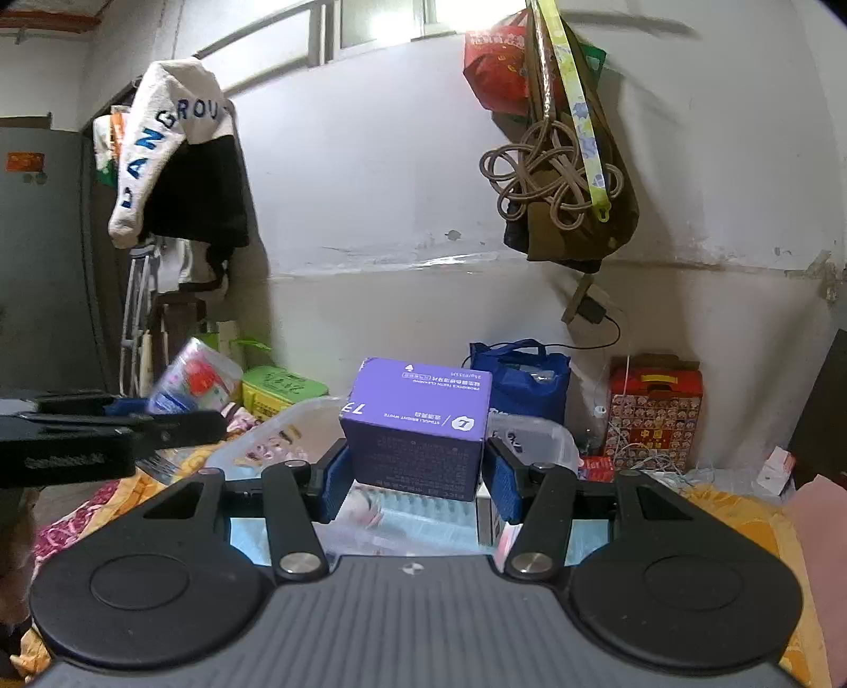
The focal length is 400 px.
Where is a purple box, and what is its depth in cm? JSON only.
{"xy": [419, 424], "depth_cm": 12.1}
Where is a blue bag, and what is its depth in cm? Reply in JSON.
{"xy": [524, 376], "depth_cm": 88.9}
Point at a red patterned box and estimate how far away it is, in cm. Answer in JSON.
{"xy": [657, 408], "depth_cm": 86.5}
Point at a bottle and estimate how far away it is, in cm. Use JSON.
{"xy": [196, 381], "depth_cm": 18.9}
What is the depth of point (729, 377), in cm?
81.9
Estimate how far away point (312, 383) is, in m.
1.206
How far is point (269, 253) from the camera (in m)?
1.191
